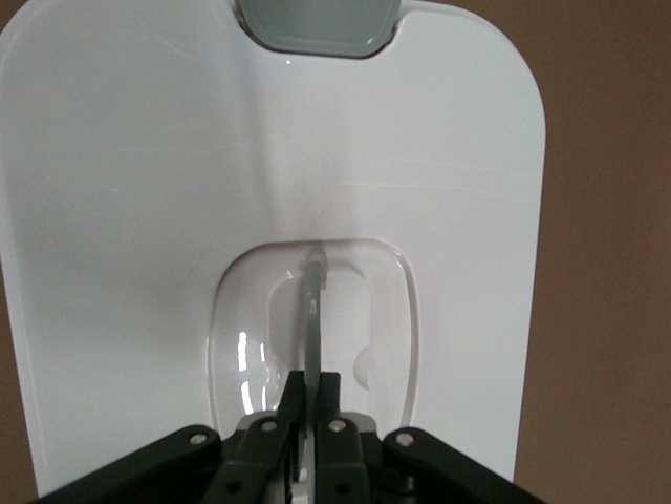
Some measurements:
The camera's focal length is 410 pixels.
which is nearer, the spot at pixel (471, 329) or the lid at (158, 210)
lid at (158, 210)

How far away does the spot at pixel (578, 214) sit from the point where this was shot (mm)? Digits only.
383

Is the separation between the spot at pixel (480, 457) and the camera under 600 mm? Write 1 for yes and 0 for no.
1

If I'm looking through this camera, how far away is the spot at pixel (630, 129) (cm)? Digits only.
37.6

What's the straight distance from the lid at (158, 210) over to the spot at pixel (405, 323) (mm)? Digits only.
146

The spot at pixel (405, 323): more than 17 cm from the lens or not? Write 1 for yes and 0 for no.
1

